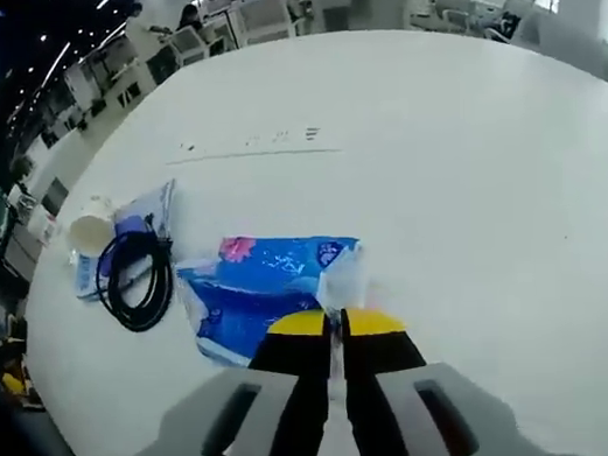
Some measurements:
Q1. Is the flat pack at column 159, row 205 less than 60 cm from the camera? Answer in JSON.
A1. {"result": true}

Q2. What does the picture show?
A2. A gripper with yellow tips reaches toward a shiny blue pack on a white table, with a coiled black cable, another pack and a white cup to the left and office chairs behind.

Q3. What is the depth value of the blue tissue pack at column 254, row 289? (in cm) Answer in JSON.
A3. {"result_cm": 13.6}

Q4. depth from camera for the coil at column 132, row 278
(in cm) Answer in JSON.
A4. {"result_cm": 23.1}

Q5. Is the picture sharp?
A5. No, it looks soft and somewhat blurry, especially in the background.

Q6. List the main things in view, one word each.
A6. Table, packs, cable, cup, gripper, chairs

Q7. Depth to the point at column 482, row 160, please. (in cm) Answer in JSON.
A7. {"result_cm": 21.5}

